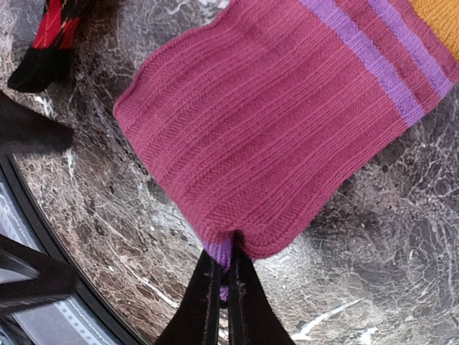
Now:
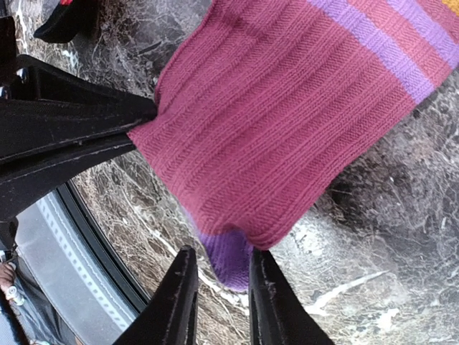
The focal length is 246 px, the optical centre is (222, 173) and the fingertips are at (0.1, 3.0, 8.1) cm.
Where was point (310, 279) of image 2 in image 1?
[295, 312]
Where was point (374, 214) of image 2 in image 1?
[348, 255]
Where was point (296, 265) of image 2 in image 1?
[281, 302]
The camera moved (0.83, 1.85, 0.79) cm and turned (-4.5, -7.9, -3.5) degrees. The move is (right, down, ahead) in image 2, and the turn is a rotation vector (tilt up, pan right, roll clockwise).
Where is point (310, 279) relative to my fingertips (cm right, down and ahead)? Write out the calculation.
Same point in image 1: (295, 312)
Lens distortion: too large to triangulate
Estimated depth ~ 11.5 cm
Right of the camera ~ 4.6 cm
Down from the camera ~ 5.6 cm
From the fingertips = (right, down, depth) - fingertips = (4.6, 5.6, 11.5) - (0.1, 3.0, 8.1) = (4.5, 2.6, 3.4) cm
Between the fingers? no
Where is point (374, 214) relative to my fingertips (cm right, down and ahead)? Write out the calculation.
Same point in image 1: (348, 255)
Lens distortion: too large to triangulate
Estimated depth ~ 9.1 cm
Right of the camera ~ 6.5 cm
Down from the camera ~ 1.8 cm
From the fingertips = (right, down, depth) - fingertips = (6.5, 1.8, 9.1) - (0.1, 3.0, 8.1) = (6.4, -1.2, 1.0) cm
Between the fingers? no
